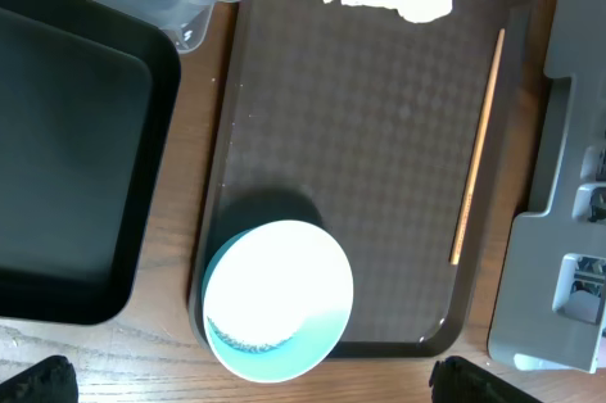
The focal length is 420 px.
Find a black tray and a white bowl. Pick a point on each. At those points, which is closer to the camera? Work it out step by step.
Black tray: pixel (9, 94), depth ≈ 25.3 cm
White bowl: pixel (277, 284), depth ≈ 33.3 cm
Compare the depths: 25.3 < 33.3
Closer to the camera: black tray
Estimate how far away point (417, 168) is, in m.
0.392
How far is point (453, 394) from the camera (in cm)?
8.5
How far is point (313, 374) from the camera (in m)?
0.377
